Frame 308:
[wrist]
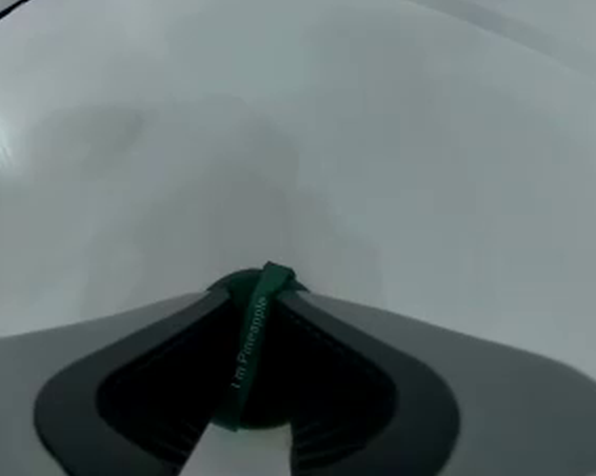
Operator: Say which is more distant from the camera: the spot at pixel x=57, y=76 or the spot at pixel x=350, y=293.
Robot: I think the spot at pixel x=57, y=76.
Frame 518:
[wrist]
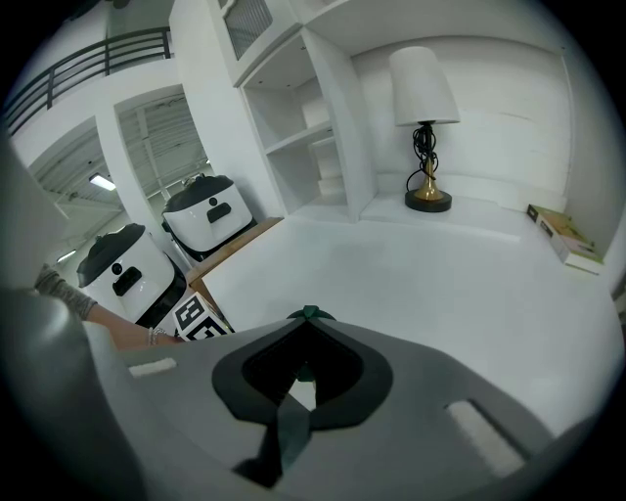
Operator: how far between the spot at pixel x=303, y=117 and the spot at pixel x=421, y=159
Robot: Around 0.486 metres, point to point.
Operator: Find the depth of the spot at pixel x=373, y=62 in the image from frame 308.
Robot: Maybe 0.167 metres.
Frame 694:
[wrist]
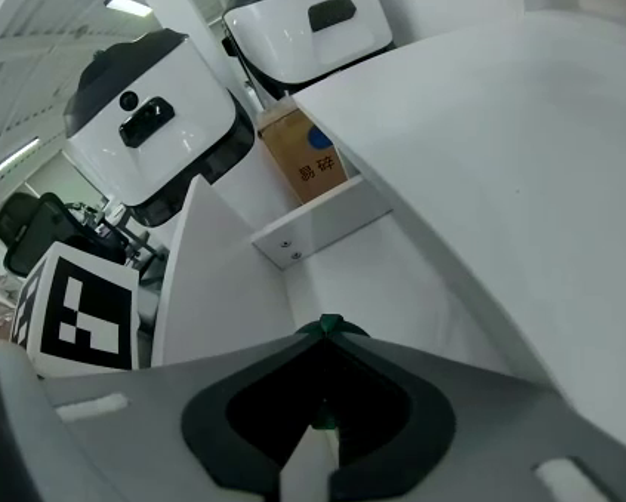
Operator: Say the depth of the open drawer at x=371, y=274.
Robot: That's 0.279 metres.
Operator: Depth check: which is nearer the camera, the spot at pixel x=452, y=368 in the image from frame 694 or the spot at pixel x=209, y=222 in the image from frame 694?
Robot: The spot at pixel x=452, y=368 in the image from frame 694, I think.
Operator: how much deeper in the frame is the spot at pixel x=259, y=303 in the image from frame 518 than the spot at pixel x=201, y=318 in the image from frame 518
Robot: The spot at pixel x=259, y=303 in the image from frame 518 is farther by 0.057 metres.
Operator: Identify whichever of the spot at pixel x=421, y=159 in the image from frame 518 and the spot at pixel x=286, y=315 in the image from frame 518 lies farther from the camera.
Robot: The spot at pixel x=421, y=159 in the image from frame 518 is deeper.
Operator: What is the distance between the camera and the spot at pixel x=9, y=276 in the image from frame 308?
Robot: I'd say 0.131 metres.
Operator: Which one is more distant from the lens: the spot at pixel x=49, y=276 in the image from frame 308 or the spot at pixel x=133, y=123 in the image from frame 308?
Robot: The spot at pixel x=133, y=123 in the image from frame 308 lies farther out.
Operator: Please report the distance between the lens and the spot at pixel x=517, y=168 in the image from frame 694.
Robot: 0.056 metres from the camera.
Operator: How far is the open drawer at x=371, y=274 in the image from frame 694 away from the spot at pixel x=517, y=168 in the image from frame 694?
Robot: Around 0.230 metres, point to point.
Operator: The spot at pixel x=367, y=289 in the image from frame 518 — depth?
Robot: 0.213 metres or so.
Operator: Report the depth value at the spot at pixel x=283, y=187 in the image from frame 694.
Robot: Approximately 0.783 metres.
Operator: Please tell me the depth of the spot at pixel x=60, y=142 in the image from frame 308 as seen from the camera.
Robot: About 0.163 metres.
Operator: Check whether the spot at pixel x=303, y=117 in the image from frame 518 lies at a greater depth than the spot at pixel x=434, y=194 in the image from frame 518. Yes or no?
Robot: yes
